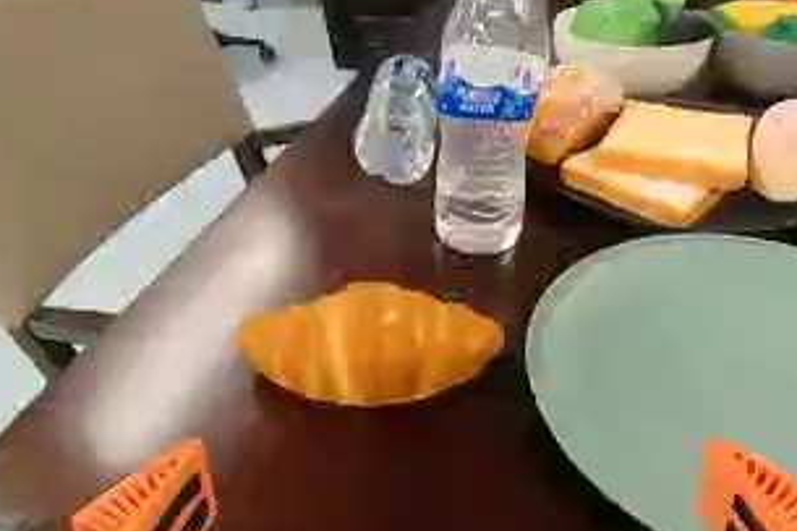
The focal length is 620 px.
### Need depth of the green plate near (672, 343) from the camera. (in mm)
~356 mm

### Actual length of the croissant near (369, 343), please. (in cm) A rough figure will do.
~14 cm

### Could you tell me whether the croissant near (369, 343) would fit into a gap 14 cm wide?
Yes

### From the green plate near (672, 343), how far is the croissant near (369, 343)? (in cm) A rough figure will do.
~17 cm

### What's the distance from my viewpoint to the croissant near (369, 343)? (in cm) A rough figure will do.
~31 cm

